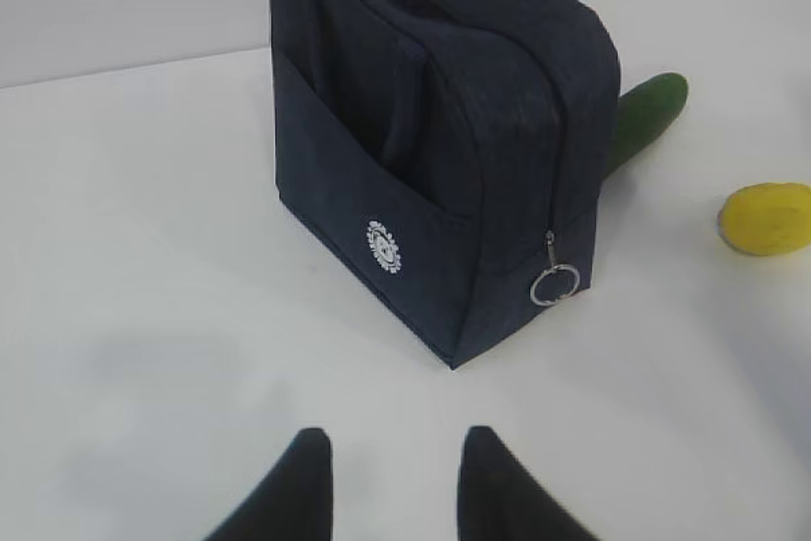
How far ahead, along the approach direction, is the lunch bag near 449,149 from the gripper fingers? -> 158 millimeters forward.
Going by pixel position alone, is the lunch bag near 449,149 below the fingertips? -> No.
